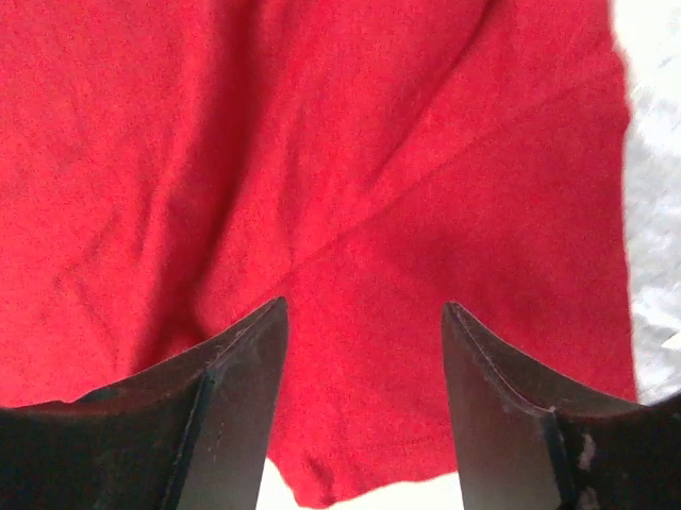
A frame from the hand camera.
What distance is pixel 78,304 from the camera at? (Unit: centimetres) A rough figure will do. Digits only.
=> 23
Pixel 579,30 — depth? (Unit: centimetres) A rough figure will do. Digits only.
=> 16
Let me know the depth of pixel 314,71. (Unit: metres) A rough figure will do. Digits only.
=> 0.18
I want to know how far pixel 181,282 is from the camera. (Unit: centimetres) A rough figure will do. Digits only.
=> 21
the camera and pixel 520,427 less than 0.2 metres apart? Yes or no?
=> Yes
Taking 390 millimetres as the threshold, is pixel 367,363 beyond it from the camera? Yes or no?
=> No
